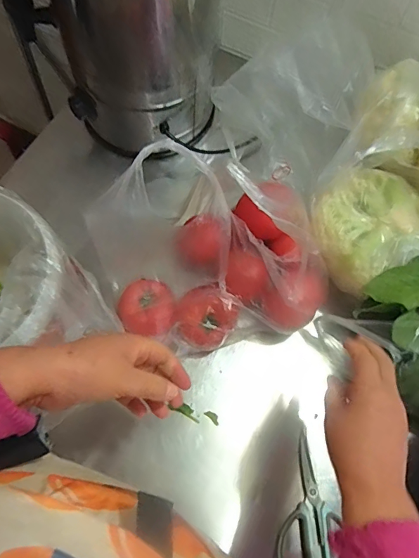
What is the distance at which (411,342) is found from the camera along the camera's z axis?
52.2cm

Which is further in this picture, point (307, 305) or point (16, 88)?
point (16, 88)

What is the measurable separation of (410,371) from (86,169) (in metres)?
0.693

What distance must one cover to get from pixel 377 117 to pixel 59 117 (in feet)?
1.807

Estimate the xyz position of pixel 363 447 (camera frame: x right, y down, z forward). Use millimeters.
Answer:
(137, 150, 381)

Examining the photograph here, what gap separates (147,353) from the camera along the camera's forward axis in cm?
40.5

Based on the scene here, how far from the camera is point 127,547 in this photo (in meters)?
0.252

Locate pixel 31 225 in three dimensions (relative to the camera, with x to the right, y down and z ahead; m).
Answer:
(-0.214, -0.065, 0.512)

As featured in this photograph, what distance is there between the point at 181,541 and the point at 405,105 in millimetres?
612

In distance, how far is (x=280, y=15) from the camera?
75.1cm

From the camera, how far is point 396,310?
1.840ft

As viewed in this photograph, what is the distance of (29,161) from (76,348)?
21.70 inches

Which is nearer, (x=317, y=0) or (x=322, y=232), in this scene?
(x=322, y=232)

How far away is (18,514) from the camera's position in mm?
229

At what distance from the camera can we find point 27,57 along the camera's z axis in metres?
1.004

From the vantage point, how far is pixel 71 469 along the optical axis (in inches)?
14.99

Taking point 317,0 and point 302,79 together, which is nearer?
point 302,79

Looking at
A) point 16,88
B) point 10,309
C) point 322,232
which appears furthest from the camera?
point 16,88

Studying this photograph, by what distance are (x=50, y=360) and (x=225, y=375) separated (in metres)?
0.335

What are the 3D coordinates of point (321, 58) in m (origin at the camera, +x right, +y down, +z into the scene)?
(0.168, -0.330, 0.638)

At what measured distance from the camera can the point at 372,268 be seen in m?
0.579

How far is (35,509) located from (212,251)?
15.53 inches

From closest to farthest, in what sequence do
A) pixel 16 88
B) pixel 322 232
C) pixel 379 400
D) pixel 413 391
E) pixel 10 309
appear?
pixel 379 400 → pixel 10 309 → pixel 413 391 → pixel 322 232 → pixel 16 88
